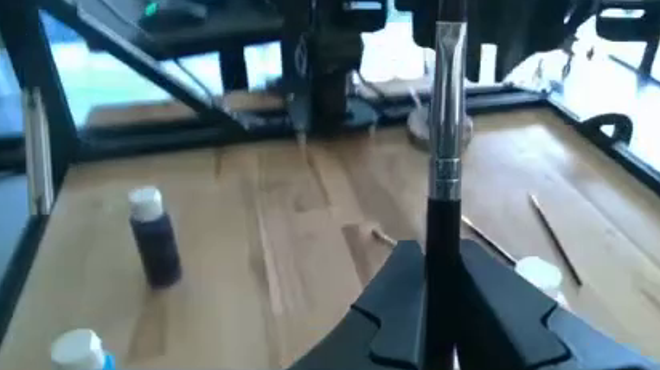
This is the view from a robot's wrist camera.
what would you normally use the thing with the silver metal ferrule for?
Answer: painting
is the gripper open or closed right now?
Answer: it's closed around the handle of a brush.
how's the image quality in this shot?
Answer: rather blurry, with bright, washed-out areas in the background
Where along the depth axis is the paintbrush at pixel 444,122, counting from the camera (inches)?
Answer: 3.8 inches
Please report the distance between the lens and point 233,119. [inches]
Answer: 29.3 inches
